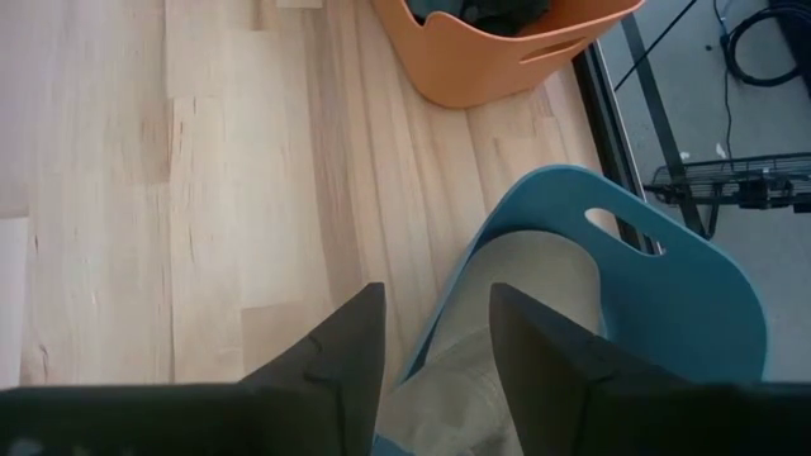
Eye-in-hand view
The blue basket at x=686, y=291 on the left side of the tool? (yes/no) no
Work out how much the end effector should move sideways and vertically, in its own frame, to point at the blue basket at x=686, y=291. 18.9 centimeters right and 8.5 centimeters down
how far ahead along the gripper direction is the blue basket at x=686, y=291 15.8 centimeters
